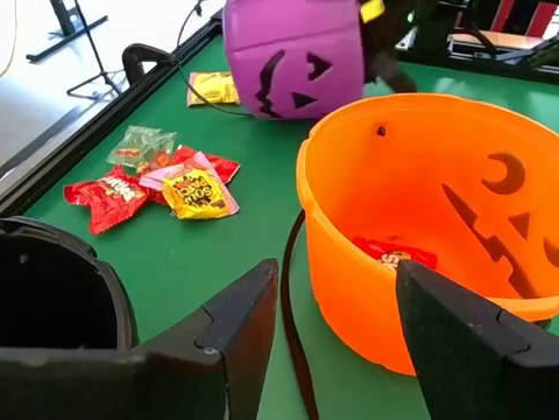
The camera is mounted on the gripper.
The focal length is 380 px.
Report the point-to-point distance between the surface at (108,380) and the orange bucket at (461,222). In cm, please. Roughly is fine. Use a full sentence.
The segment joining the surface at (108,380) and the orange bucket at (461,222) has a length of 33 cm.

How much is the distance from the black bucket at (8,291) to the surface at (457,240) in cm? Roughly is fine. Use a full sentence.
In the real scene, the black bucket at (8,291) and the surface at (457,240) are separated by 32 cm, point to point.

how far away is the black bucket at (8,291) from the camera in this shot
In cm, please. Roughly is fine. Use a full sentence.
The black bucket at (8,291) has a depth from the camera of 21 cm.

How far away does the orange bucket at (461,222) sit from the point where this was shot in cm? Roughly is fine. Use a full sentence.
The z-distance from the camera to the orange bucket at (461,222) is 31 cm.

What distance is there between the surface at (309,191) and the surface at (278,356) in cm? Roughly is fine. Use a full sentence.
Taking depth into account, the surface at (309,191) and the surface at (278,356) are 14 cm apart.

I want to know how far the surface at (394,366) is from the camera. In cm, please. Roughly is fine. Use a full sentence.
From the look of it, the surface at (394,366) is 25 cm from the camera.

